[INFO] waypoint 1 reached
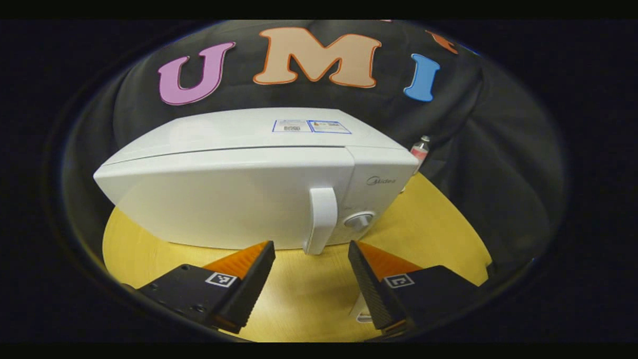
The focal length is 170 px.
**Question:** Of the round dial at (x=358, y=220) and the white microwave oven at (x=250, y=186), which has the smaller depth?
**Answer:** white microwave oven

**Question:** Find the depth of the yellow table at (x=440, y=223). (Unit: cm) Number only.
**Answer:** 36.9

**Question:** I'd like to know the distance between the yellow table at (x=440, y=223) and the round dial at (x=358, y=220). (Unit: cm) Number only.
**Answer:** 33.5

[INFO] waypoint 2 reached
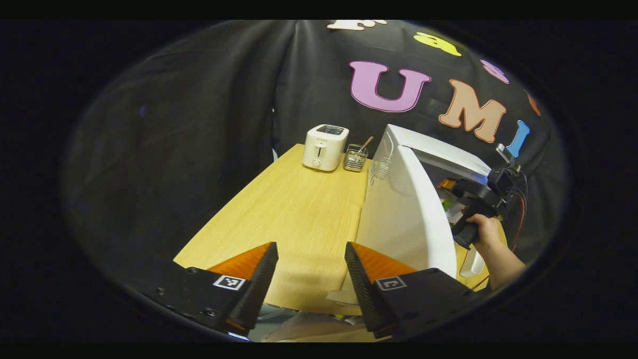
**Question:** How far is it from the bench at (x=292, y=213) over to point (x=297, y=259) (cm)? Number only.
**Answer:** 14.4

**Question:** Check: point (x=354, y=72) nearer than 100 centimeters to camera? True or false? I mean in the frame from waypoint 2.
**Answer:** true

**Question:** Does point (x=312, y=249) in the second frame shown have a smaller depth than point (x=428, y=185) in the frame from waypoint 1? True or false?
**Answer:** true

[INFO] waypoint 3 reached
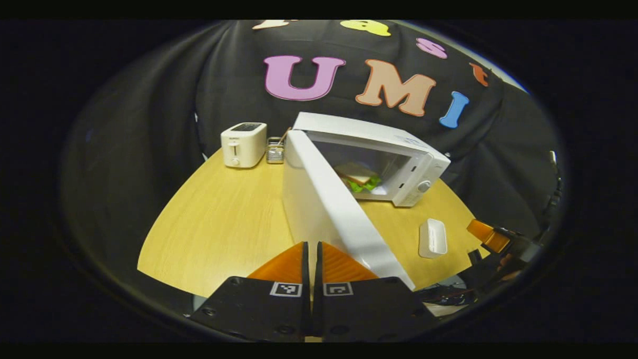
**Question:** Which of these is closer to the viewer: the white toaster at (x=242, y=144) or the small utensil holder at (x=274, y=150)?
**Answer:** white toaster

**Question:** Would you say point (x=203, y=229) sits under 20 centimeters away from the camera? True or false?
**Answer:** false

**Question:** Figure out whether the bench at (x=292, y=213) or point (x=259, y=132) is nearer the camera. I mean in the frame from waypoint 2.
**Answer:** bench at (x=292, y=213)

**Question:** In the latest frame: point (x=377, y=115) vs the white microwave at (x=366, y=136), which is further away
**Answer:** point (x=377, y=115)

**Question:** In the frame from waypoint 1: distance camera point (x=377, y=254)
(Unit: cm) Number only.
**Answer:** 11.0

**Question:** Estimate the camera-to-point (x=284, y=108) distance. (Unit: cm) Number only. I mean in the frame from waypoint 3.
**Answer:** 66.0

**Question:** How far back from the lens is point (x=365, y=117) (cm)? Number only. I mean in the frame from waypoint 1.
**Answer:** 52.1

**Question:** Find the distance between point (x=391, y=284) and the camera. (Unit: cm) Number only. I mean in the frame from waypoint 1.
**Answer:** 6.5

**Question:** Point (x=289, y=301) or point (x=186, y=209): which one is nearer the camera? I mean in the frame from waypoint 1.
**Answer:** point (x=186, y=209)

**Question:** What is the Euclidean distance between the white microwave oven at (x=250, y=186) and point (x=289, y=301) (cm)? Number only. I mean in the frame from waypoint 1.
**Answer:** 23.2

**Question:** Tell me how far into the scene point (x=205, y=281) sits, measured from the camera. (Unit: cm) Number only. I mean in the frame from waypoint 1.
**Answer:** 5.7

